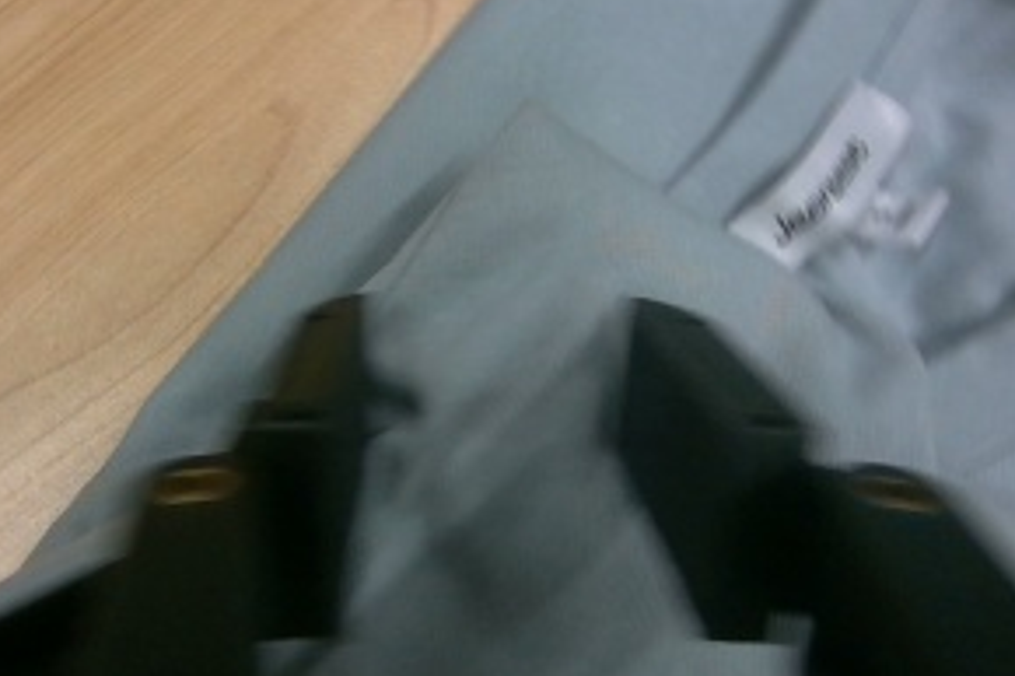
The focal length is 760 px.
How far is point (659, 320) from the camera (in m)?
0.09
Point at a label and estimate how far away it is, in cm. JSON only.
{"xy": [810, 211], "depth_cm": 13.8}
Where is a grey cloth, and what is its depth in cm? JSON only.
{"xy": [635, 85], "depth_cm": 15.1}
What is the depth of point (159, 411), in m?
0.13
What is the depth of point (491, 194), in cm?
12.8
